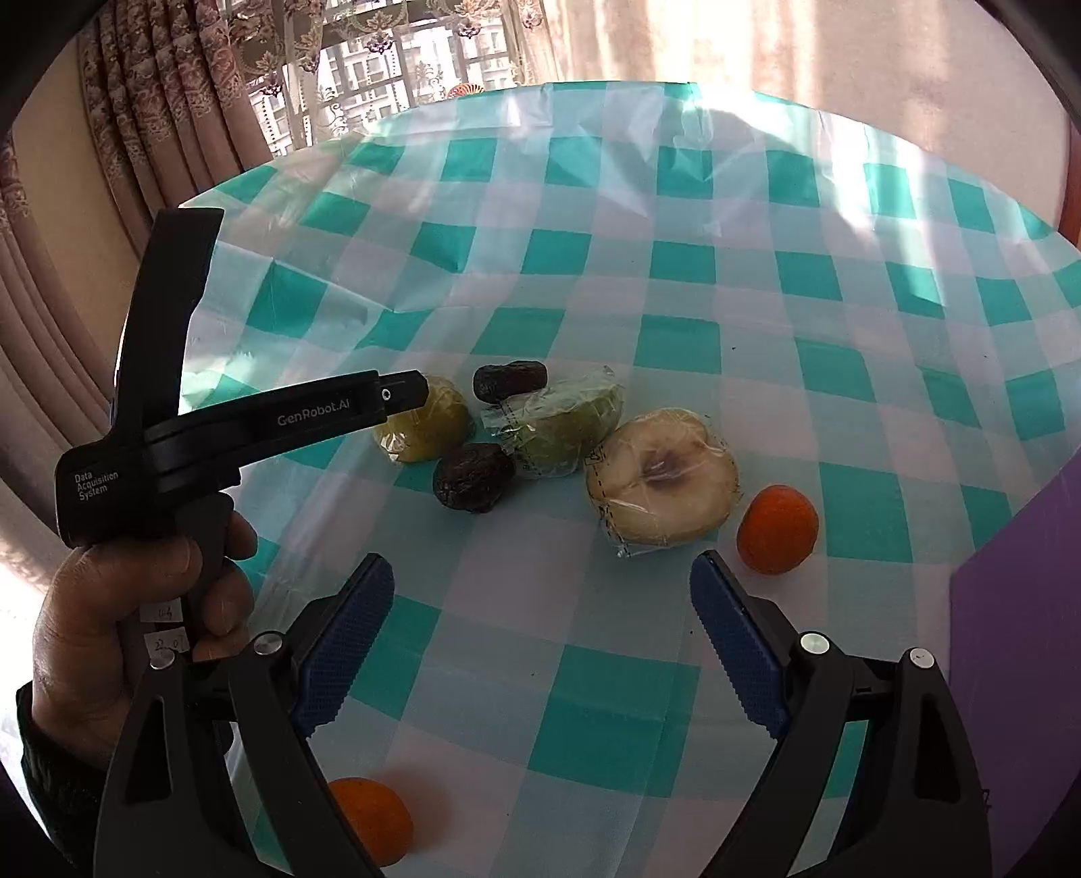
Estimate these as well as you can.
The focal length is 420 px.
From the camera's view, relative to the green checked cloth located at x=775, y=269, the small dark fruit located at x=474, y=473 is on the left.
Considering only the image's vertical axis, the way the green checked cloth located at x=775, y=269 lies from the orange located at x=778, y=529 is up.
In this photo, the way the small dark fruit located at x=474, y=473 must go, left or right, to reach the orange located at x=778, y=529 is right.
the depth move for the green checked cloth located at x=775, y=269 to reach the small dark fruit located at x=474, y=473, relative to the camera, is closer
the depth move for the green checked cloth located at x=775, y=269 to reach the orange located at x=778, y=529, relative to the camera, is closer
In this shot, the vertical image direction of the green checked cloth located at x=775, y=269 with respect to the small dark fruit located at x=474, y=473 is up.
